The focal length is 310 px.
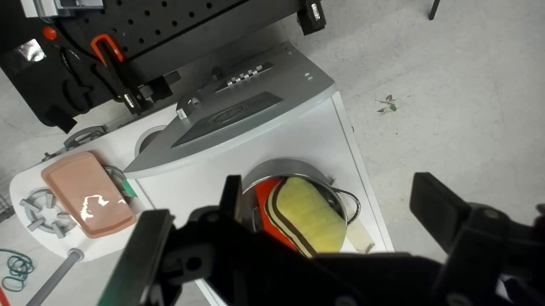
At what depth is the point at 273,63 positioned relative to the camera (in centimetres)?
62.9

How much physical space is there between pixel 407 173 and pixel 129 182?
1.14 metres

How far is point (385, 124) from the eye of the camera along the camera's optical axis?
116.7 cm

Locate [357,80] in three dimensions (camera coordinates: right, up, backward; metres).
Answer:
(0.299, 0.256, -1.105)

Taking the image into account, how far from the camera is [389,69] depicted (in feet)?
3.58

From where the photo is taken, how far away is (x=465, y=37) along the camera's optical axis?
1056 mm

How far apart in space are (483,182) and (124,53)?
1384 millimetres

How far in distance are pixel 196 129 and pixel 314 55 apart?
31.50 inches

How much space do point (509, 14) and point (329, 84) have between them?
1088 millimetres

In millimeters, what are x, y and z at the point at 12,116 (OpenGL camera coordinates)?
(-983, 140, -1186)

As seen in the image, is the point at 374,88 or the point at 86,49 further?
the point at 374,88

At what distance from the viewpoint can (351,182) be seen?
1.187 ft

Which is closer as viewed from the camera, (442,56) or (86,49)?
(86,49)

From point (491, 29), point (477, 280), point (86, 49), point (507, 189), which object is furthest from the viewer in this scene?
point (507, 189)

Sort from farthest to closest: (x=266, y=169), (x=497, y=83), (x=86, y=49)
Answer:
1. (x=497, y=83)
2. (x=86, y=49)
3. (x=266, y=169)

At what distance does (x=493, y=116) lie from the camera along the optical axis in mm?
1165

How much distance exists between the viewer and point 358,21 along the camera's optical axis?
103.2 centimetres

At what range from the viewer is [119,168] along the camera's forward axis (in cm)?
77.1

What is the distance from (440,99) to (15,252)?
1.92 metres

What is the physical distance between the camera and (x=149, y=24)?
40.2 centimetres

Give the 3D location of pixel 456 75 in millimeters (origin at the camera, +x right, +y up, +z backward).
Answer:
(649, 273, -1104)

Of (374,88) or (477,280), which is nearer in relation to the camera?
(477,280)

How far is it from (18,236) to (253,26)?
1.58m
